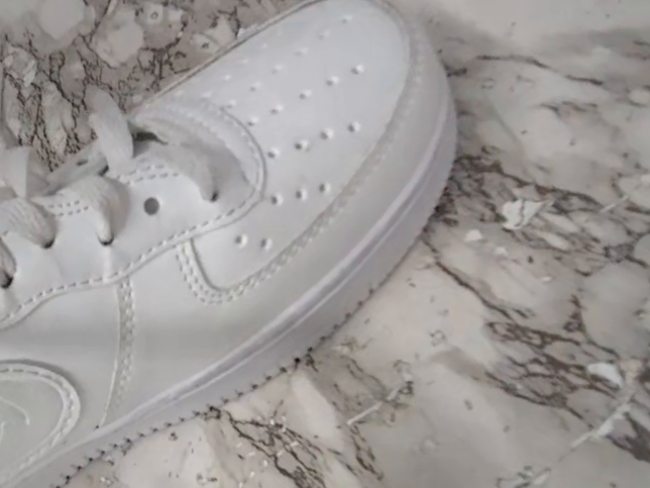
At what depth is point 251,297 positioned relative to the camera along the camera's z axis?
17.8 cm

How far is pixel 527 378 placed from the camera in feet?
0.680

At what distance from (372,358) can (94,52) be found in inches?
7.10

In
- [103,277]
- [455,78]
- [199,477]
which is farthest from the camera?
[455,78]

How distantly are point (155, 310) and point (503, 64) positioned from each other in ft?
0.482

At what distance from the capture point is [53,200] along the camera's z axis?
5.87 inches

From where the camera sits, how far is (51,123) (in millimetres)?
282

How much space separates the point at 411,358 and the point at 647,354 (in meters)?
0.054

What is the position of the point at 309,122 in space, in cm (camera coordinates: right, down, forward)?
(-0.6, -2.8, 18.5)

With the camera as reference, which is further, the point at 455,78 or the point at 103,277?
the point at 455,78

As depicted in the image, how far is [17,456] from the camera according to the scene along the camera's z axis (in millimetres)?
156

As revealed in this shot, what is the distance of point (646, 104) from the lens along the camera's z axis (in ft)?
0.797

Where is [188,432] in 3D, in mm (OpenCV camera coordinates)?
(-42, 55, 208)

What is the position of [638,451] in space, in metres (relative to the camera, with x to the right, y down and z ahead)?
(0.071, 0.049, 0.195)

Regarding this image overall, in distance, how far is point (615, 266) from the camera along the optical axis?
0.220 metres

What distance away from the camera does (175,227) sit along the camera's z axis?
0.161 metres

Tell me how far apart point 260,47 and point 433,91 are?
0.153 ft

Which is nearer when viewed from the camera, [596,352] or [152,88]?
[596,352]

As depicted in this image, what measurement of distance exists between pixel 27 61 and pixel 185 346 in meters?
0.196

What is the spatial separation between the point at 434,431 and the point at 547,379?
0.030 meters

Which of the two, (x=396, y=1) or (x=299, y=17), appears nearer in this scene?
(x=299, y=17)

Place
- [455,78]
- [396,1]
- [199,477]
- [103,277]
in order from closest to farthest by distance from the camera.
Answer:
[103,277] < [199,477] < [455,78] < [396,1]

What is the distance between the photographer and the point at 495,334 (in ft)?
0.702
